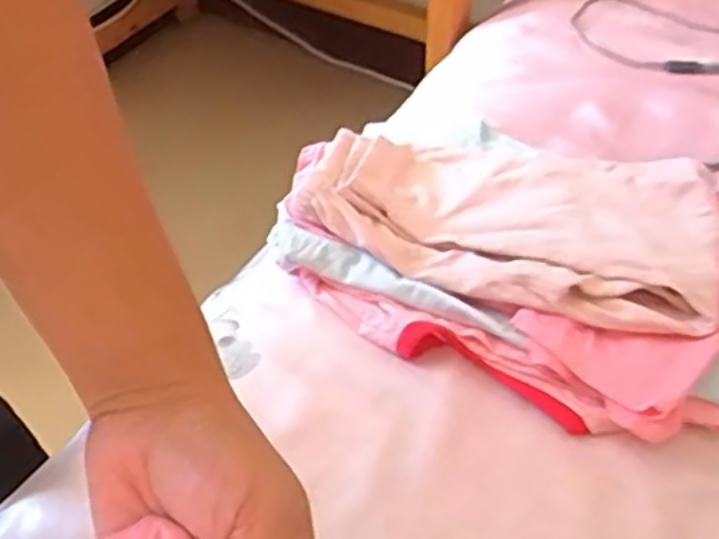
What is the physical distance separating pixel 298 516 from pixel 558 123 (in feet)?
1.85

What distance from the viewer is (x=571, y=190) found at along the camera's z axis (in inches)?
26.39

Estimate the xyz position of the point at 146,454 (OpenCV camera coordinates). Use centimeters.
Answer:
(-8.3, 7.2, 31.4)

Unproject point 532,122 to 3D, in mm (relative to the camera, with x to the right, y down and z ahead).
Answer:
(168, -143, 801)

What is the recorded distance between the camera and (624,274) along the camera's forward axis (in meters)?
0.60

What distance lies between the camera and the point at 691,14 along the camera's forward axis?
91.2cm

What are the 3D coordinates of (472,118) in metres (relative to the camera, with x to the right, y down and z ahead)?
(0.119, -0.159, 0.865)

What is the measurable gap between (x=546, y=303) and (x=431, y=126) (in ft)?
1.19

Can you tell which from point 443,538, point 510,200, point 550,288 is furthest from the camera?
point 510,200

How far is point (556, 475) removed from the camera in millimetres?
560

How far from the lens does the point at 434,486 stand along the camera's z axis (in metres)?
0.55

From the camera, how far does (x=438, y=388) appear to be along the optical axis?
0.60 meters

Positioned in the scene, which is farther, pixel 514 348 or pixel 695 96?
pixel 695 96

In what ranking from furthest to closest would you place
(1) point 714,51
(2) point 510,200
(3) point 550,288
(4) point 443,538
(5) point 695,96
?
(1) point 714,51, (5) point 695,96, (2) point 510,200, (3) point 550,288, (4) point 443,538

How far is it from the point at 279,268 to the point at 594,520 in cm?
31.3

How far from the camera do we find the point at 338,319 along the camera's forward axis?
0.65m

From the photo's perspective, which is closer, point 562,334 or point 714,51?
point 562,334

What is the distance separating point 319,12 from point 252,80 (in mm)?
372

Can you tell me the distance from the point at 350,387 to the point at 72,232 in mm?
330

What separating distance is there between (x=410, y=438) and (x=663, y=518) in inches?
6.66

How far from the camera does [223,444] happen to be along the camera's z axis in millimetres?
312

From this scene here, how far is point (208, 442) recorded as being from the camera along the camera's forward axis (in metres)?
0.31

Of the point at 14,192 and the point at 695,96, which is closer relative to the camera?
the point at 14,192
